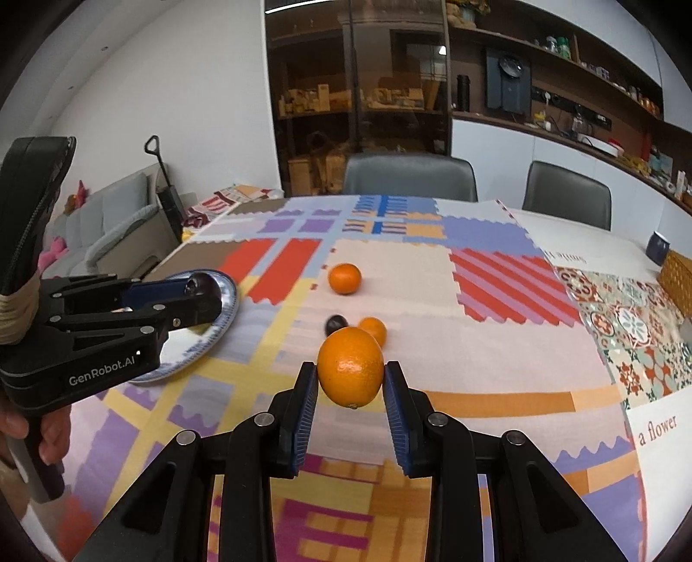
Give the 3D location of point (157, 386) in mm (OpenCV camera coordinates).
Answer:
(-210, 96, 223)

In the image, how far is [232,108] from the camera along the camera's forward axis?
126.2cm

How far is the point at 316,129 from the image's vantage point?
1.17m

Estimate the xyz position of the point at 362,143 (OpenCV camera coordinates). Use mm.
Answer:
(58, -732, 1115)

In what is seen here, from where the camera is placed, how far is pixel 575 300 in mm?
293

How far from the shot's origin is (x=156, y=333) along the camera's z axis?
96mm

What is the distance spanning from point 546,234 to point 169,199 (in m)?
2.10

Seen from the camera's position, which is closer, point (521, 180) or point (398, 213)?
point (398, 213)

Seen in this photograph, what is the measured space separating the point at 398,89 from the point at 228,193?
1182 mm

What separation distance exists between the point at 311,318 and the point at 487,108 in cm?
150.8

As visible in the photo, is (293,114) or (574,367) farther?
(293,114)

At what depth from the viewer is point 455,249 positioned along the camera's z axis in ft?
1.35

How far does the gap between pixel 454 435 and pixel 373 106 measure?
4.294 ft

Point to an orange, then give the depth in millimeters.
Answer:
(350, 372), 106 millimeters

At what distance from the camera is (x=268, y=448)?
6.7 cm

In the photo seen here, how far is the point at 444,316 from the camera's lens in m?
0.29

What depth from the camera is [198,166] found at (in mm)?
1535

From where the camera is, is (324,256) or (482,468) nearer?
(482,468)
